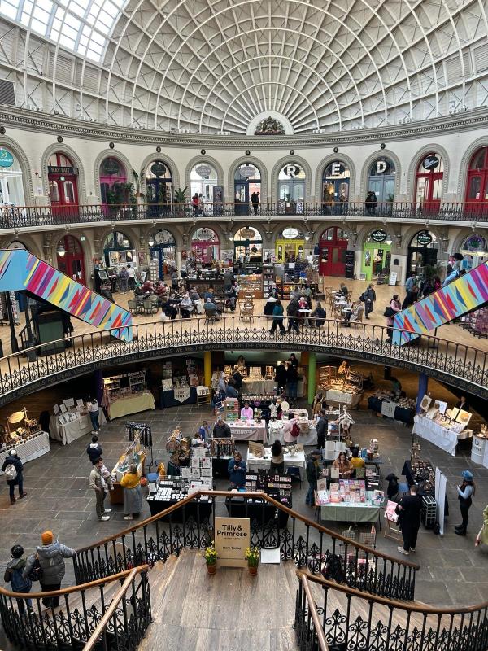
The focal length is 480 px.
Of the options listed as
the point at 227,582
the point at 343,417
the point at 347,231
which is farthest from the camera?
the point at 347,231

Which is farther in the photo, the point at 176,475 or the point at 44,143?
the point at 44,143

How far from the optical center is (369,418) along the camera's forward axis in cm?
1680

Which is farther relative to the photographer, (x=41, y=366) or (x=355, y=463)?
(x=41, y=366)

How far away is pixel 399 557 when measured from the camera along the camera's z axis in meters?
10.2

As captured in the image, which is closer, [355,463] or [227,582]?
[227,582]

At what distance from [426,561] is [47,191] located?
21245 mm

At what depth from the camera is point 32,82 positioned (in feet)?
70.0

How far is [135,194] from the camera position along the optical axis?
2695 cm

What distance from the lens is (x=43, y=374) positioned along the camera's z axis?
47.6 ft

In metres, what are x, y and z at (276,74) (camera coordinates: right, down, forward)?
(1.94, -15.12, 29.06)

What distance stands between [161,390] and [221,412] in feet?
9.39

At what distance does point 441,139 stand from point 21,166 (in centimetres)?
1971

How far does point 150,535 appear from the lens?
1052 cm

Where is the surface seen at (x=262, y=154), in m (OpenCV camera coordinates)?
(1.13, -10.61, 29.89)

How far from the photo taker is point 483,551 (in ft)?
33.9

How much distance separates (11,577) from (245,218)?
79.8ft

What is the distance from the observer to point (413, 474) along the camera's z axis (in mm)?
12180

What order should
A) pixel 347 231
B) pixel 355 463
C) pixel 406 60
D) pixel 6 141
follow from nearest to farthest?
pixel 355 463, pixel 6 141, pixel 406 60, pixel 347 231

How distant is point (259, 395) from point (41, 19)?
1796 centimetres

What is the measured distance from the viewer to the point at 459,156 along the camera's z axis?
22.8 metres

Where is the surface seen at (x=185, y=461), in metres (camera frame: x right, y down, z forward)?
(-1.51, 3.54, 12.52)

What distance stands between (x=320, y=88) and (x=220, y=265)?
12141 millimetres
